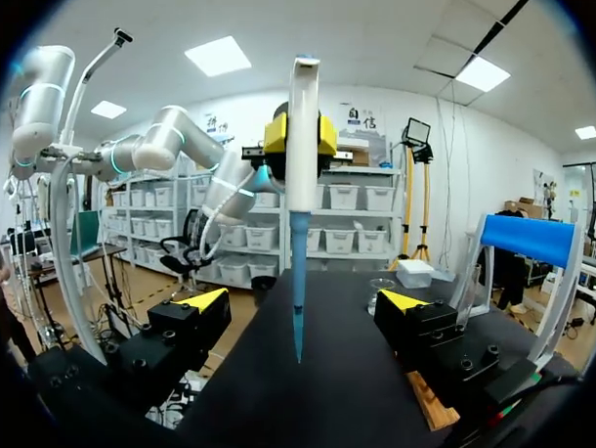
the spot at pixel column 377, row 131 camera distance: 2.26 meters.
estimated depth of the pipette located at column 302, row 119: 0.14 meters.
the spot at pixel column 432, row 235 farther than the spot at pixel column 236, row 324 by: 0.68 meters.
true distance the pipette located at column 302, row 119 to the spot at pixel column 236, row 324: 1.78 meters.
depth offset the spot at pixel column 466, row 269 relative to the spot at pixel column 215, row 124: -2.22 meters.
